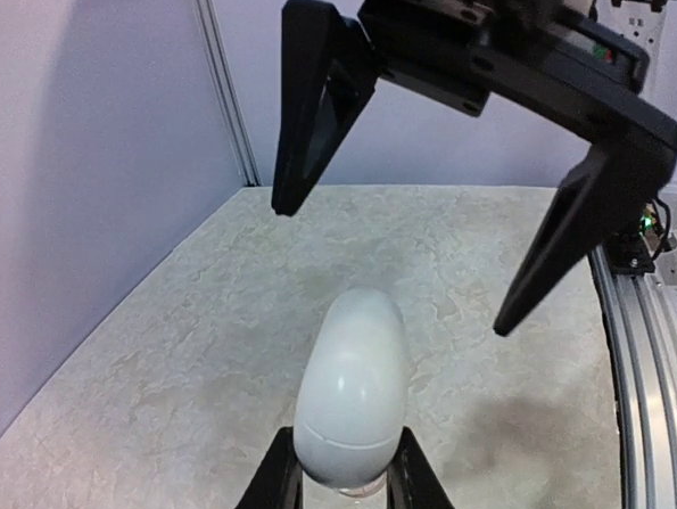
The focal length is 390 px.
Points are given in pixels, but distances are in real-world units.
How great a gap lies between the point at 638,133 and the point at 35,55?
0.676m

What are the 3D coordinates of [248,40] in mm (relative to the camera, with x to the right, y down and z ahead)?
(-196, -461, 735)

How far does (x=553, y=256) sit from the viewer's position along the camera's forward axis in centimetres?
10.4

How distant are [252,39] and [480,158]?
1.781 feet

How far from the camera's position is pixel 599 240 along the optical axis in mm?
96

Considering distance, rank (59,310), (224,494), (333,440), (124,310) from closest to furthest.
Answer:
(333,440) < (224,494) < (59,310) < (124,310)

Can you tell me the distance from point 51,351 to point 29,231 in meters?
0.187

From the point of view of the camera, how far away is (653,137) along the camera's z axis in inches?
3.10

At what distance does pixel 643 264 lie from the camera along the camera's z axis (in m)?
0.406

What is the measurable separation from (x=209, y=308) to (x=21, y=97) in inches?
16.89

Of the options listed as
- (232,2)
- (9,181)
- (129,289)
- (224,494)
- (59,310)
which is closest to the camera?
(224,494)

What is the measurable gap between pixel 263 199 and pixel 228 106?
25.0cm

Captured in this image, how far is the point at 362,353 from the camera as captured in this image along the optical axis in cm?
8.6

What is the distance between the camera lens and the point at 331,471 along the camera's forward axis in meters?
0.072

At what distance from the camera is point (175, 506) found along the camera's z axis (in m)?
0.289

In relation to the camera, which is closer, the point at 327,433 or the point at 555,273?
the point at 327,433

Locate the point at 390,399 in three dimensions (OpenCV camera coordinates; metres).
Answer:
(0.011, 0.031, 0.079)

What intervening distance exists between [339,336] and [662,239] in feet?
1.951

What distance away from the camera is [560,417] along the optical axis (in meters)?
0.295

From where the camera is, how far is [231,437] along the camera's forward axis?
1.150ft

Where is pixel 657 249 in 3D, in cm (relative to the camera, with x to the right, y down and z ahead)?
(45.5, -0.3, 42.4)

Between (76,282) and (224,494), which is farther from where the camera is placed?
(76,282)

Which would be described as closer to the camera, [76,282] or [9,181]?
[9,181]
